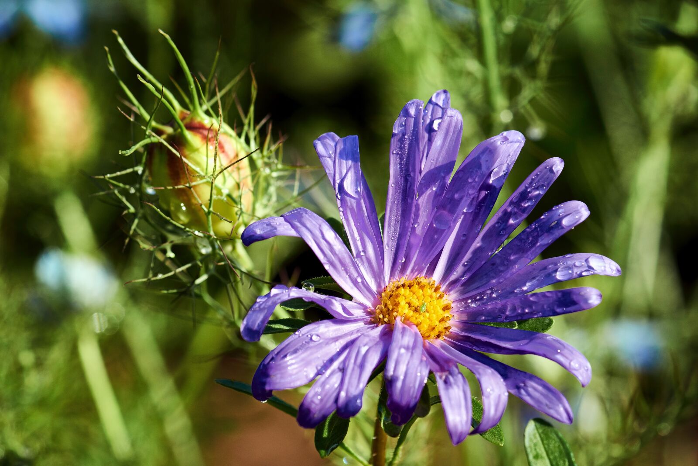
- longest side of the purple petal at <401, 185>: 3 centimeters
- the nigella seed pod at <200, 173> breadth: 2 centimeters
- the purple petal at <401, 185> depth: 17 centimeters
